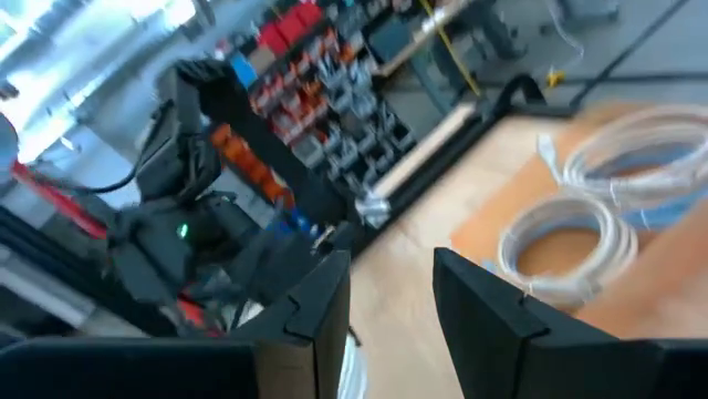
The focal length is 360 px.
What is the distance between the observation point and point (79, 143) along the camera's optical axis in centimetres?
384.9

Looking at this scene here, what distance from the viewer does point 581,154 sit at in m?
0.418

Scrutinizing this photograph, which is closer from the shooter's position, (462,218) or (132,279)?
(132,279)

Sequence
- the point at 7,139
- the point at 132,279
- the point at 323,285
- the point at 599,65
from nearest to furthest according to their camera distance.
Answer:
the point at 323,285 → the point at 132,279 → the point at 7,139 → the point at 599,65

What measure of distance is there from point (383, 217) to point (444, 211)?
13.3 centimetres

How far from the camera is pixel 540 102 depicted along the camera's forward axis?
0.646m

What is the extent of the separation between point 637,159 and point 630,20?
2.811 metres

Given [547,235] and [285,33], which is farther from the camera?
[285,33]

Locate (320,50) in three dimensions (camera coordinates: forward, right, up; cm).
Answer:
(243.8, -23.8, 103.9)

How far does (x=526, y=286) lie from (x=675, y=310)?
0.374 feet

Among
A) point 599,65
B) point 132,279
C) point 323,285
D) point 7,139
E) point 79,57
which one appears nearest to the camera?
point 323,285

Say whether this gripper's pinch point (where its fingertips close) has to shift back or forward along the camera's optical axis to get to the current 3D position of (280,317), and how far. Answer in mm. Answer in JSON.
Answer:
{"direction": "back", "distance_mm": 44}

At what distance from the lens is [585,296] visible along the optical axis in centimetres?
28.9

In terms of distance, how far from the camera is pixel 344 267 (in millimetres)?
90

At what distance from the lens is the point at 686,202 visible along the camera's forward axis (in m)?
0.305

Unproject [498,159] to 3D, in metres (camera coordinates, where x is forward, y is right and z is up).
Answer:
(0.621, 0.249, 0.076)

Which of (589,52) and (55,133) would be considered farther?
(55,133)

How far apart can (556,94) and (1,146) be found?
276.5cm

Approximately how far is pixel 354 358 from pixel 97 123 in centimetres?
457.0

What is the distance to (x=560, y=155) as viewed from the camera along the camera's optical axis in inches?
16.79

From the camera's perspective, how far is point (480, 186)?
0.599 meters

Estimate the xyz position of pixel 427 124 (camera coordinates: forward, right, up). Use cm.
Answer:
(344.0, 69.4, 75.1)

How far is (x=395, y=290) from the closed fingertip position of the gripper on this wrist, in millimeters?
466

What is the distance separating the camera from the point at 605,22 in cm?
260.2

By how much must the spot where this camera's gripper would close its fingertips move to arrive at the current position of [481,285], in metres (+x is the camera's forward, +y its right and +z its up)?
(-0.030, 0.017, 0.000)

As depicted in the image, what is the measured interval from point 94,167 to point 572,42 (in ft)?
15.736

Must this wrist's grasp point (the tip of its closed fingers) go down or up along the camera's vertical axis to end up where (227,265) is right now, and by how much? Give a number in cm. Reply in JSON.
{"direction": "down", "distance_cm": 3.8}
